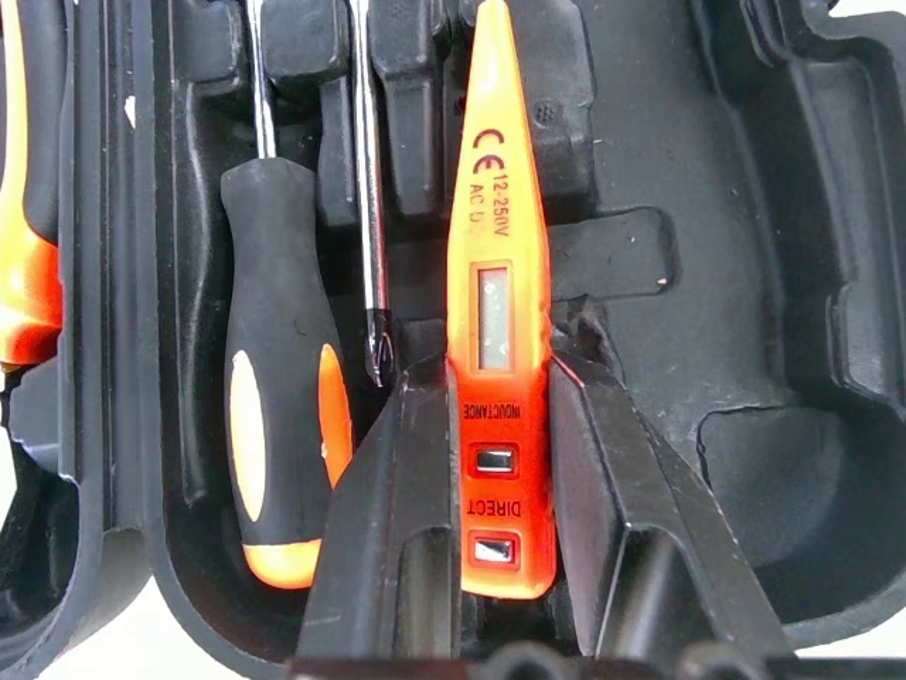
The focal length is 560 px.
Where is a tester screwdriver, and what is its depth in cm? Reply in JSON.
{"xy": [496, 269], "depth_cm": 9.2}
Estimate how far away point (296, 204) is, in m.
0.108
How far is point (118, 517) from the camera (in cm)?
9.8
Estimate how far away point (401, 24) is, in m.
0.110
